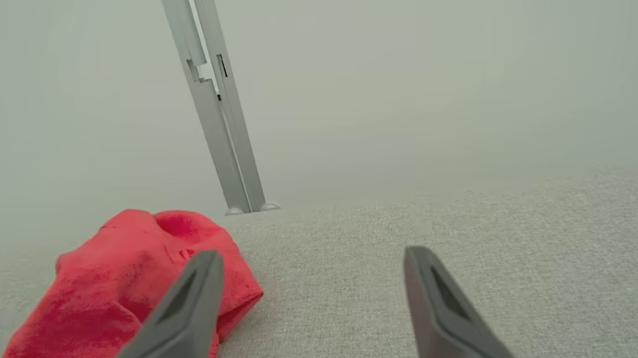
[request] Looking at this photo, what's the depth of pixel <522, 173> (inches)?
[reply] ~29.7 in.
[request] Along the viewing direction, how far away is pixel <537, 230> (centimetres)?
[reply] ~36.2 cm.
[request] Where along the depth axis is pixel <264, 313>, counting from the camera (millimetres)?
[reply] ~315 mm.
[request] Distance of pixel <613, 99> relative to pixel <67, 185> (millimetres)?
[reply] ~934 mm.
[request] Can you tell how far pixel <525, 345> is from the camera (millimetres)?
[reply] ~254 mm.
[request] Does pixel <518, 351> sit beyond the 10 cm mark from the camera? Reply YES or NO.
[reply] YES.
